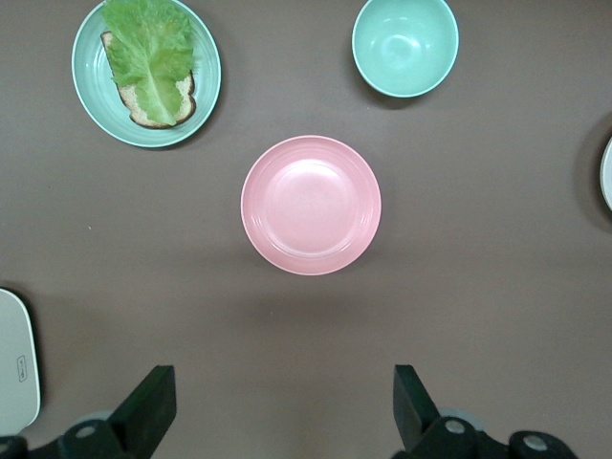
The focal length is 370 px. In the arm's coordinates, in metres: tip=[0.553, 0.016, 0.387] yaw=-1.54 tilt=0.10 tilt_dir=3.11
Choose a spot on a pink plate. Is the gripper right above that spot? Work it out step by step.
Pink plate: at (311, 193)
Spot straight below the gripper: (303, 227)
Gap right in the image ≈ 0.014 m
Gap up in the image ≈ 0.050 m
Image right, in the arm's axes = (cos(yaw), sin(yaw)) = (cos(-1.54), sin(-1.54)) = (0.031, -1.000)
Image up, in the arm's axes = (-sin(yaw), cos(yaw)) = (1.000, 0.031)
Move = gap right · image right + gap up · image up = 0.014 · (0.031, -1.000) + 0.050 · (1.000, 0.031) = (0.050, -0.012) m
New position = tip + move = (0.553, 0.016) + (0.050, -0.012) = (0.603, 0.004) m
Length of the move = √(0.050² + (-0.012)²) = 0.051 m
Lined up (within 0.02 m)? 0.051 ≥ 0.02, so no
